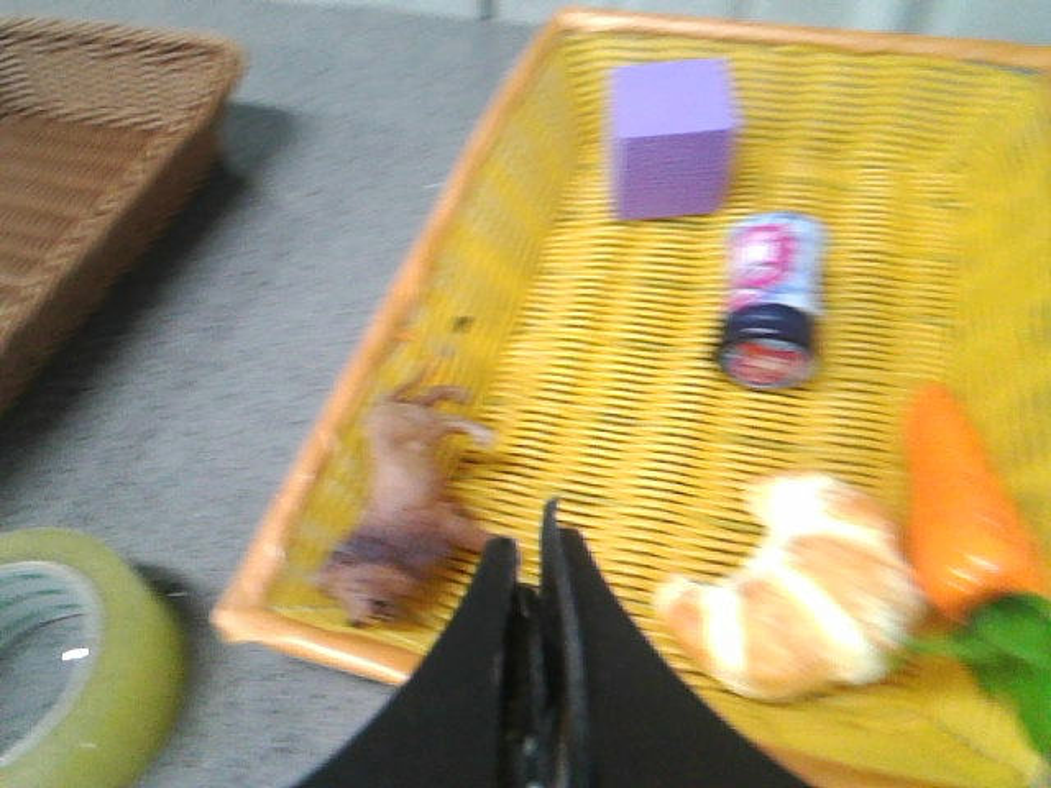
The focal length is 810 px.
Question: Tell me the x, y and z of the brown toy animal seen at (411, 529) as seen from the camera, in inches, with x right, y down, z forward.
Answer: [-1.7, 2.3, 12.3]

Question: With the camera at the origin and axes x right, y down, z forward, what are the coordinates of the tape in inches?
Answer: [-5.8, 5.0, 11.4]

